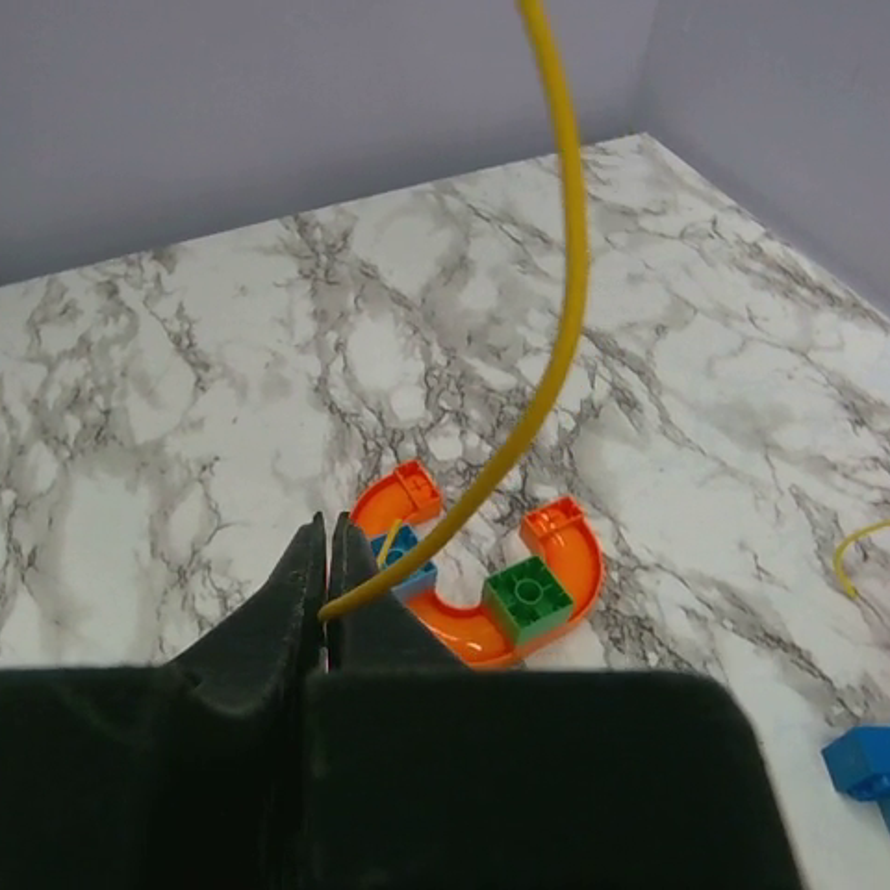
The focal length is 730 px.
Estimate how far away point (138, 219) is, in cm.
62.6
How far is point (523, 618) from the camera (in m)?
0.357
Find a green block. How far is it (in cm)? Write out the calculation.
Location: (525, 597)
Edges: (506, 570), (546, 630)
Size in pixels = sqrt((546 - 506)^2 + (630 - 570)^2) = 72 px
Actual size ≈ 3.4 cm
Distance = focal length * actual size / size in pixels = 730 * 3.4 / 72 = 34.5 cm
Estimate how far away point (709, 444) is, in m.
0.456
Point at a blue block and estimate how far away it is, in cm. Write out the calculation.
Location: (870, 761)
Edges: (887, 727), (887, 794)
Size in pixels = 794 - 727 = 67 px
Actual size ≈ 2.8 cm
Distance = focal length * actual size / size in pixels = 730 * 2.8 / 67 = 30.5 cm
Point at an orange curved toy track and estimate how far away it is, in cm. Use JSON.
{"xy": [557, 533], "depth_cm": 40.2}
